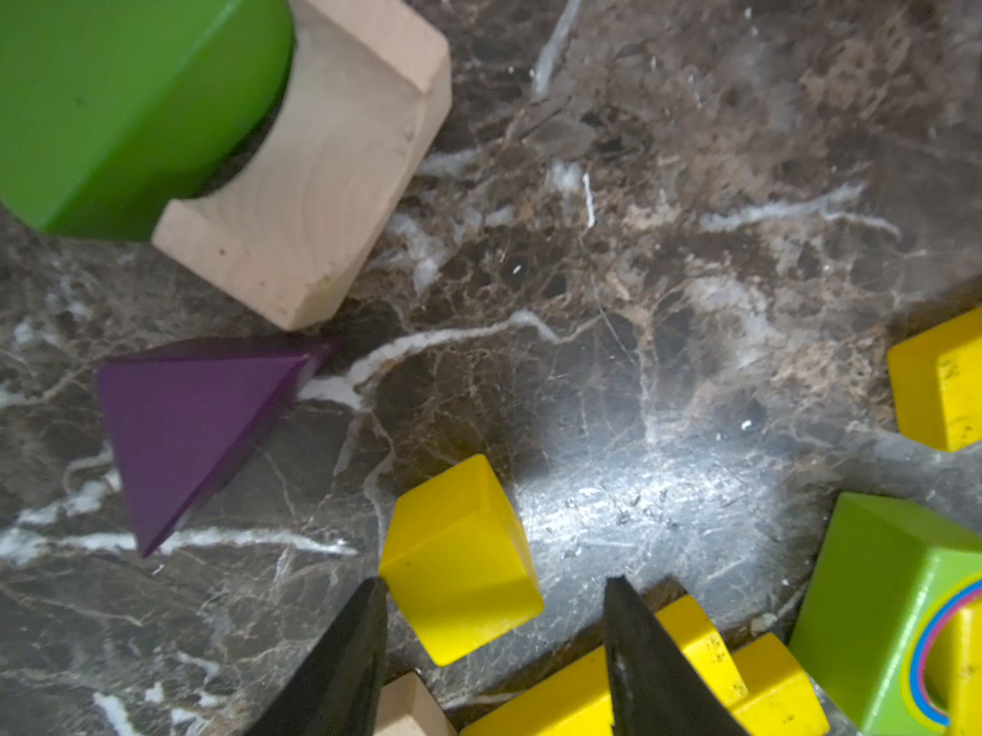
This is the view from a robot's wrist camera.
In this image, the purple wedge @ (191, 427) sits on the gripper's left.
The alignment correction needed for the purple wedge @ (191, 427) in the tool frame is 61mm to the left and 40mm up.
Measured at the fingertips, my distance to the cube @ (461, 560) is 12mm.
